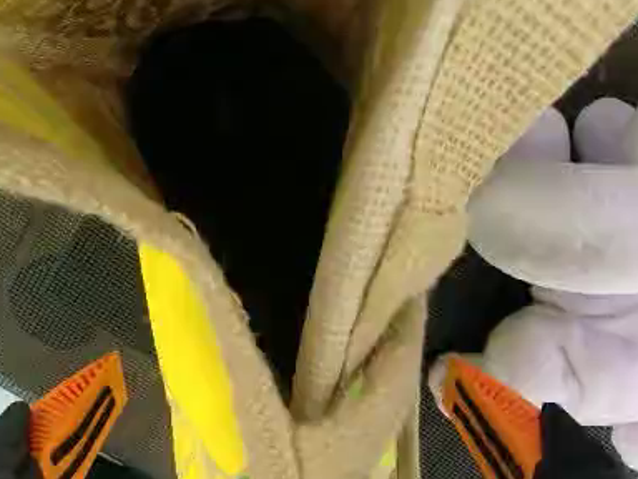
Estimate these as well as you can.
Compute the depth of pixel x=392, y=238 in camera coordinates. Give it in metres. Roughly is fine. about 0.08 metres
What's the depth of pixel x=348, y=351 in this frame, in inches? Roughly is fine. about 3 inches
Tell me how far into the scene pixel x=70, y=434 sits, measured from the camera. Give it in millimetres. about 120 millimetres
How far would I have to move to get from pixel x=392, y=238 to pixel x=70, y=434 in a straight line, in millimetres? about 123 millimetres
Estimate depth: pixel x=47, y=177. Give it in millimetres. about 64 millimetres
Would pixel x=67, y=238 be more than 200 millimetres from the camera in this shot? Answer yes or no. yes
